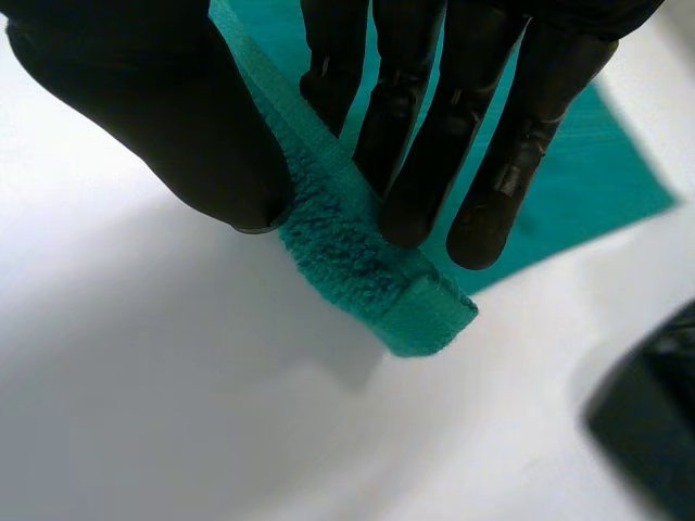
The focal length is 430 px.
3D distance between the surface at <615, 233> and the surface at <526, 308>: 11.5 cm
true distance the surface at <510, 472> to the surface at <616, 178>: 23.8 cm
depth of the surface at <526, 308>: 22.9 cm
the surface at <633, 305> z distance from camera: 27.0 cm
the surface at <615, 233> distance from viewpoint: 29.0 cm
